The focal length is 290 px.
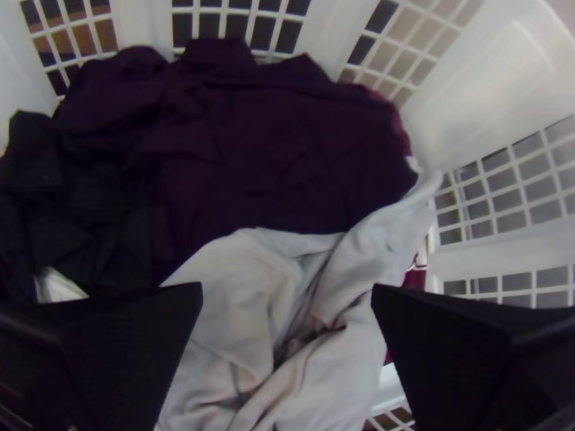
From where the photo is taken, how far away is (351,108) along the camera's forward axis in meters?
0.210

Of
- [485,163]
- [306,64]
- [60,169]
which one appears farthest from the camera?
[485,163]

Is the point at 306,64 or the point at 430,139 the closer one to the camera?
the point at 306,64

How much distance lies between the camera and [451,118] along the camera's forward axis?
0.829ft

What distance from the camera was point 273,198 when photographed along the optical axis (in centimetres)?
19.5

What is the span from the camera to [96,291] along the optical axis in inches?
6.57

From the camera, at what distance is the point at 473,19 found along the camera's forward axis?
0.539ft

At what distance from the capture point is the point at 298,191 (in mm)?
199

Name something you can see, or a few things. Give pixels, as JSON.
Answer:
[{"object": "basket", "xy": [405, 386]}]

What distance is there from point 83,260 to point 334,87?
0.224 m

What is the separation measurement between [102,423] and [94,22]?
0.238 metres

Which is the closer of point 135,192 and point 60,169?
point 60,169

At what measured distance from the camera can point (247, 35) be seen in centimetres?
18.8

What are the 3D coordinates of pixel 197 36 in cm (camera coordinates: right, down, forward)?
(-6.8, -13.7, 18.4)

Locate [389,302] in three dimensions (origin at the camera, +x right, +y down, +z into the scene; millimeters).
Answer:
(36, 31, 95)

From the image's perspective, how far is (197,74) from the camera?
7.47 inches

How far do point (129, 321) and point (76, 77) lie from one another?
0.224m

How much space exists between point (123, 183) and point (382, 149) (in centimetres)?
20.2
